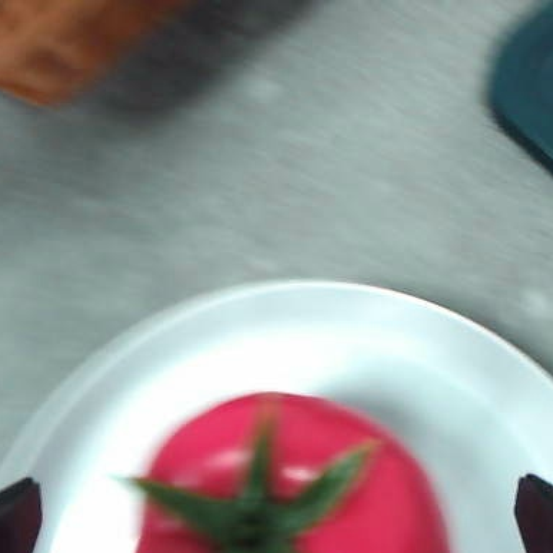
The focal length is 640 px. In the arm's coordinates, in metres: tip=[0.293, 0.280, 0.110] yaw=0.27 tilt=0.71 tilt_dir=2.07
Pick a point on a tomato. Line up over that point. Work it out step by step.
Tomato: at (288, 545)
Where the gripper would land: (291, 501)
Error right in the image ≈ 0.000 m
Error up in the image ≈ -0.009 m
Image right, in the arm's axes = (cos(yaw), sin(yaw)) = (cos(0.27), sin(0.27)) = (0.964, 0.267)
Image up, in the arm's axes = (-sin(yaw), cos(yaw)) = (-0.267, 0.964)
Move = error right × image right + error up × image up = 0.000 × (0.964, 0.267) + (-0.009) × (-0.267, 0.964) = (0.002, -0.009) m
New position = tip + move = (0.293, 0.280) + (0.002, -0.009) = (0.295, 0.271) m
Distance to move = √(0.002² + (-0.009)²) = 0.009 m
Already lined up (within 0.02 m)? 0.009 < 0.02, so yes
